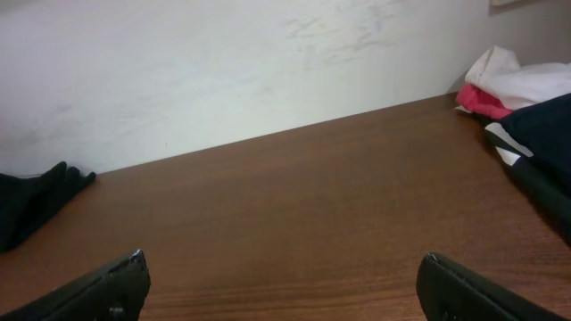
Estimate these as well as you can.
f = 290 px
Between the surface at 305,106 and the surface at 554,286, the greater distance from the camera belongs to the surface at 305,106.
Between the surface at 313,242 and the surface at 499,277, the greater distance from the camera belongs to the surface at 313,242.
Between the surface at 243,251 and the surface at 320,289, the greater distance from the camera belongs to the surface at 243,251.
The distance from the surface at 499,277 to the surface at 537,180 is 13 cm.
The estimated depth of the surface at 537,180 from the camera is 30 cm.
In the real scene, the surface at 313,242 and the surface at 320,289 are separated by 6 cm, point to point.
A straight line from the surface at 243,251 to the surface at 305,106 would be 35 cm long.
